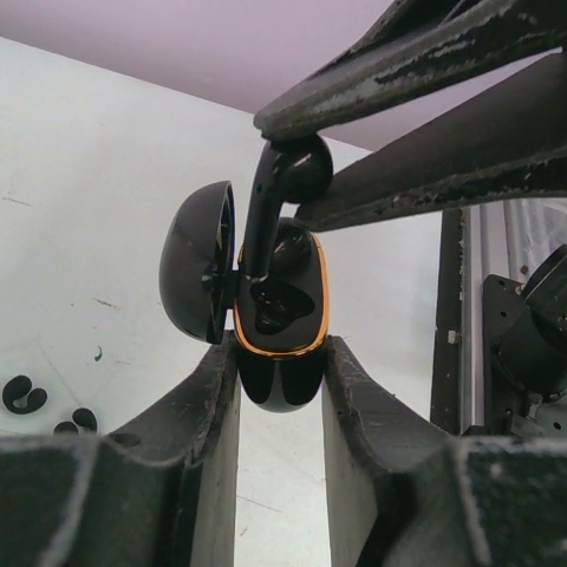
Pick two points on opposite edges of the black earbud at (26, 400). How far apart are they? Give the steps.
Physical size ≈ 2.6 cm
Endpoints: (6, 384), (37, 409)
Apparent size = sqrt((37 - 6)^2 + (409 - 384)^2) = 40 px
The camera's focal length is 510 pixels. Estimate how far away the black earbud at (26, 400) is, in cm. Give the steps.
Distance from the camera = focal length * physical size / apparent size = 510 * 2.6 / 40 = 33.1 cm
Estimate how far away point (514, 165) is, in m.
0.081
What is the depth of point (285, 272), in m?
0.123
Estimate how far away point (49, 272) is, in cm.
40.5
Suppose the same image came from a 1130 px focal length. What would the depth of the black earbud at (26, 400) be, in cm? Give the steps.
Distance from the camera = focal length * physical size / apparent size = 1130 * 2.6 / 40 = 73.5 cm
